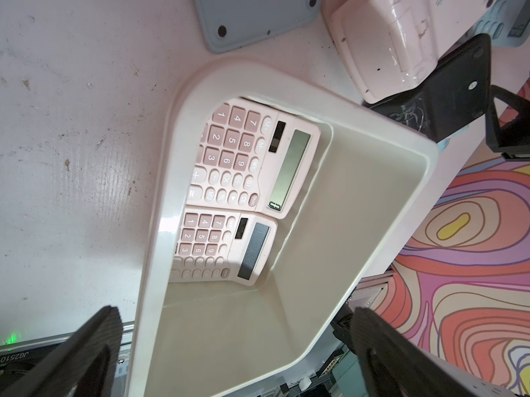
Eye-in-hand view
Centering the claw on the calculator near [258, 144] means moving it 1.2 cm right and 2.4 cm up.
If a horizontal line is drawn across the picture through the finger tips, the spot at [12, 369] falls below it.
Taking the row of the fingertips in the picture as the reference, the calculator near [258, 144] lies above it.
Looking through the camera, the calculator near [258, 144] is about 24.8 cm away.
